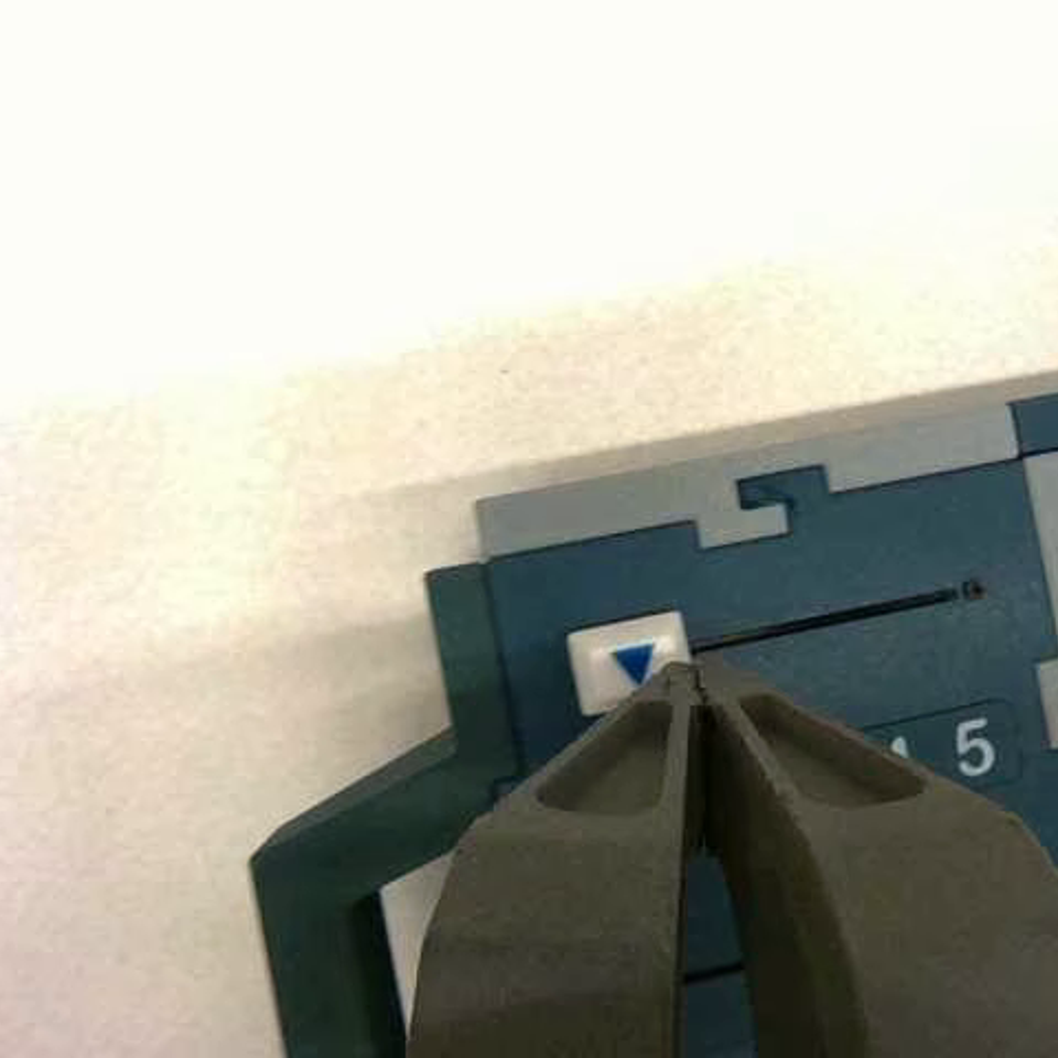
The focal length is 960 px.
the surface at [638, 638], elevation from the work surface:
9 cm
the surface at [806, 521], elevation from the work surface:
8 cm
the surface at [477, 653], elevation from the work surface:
9 cm
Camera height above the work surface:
25 cm
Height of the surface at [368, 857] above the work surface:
8 cm
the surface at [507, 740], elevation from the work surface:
9 cm
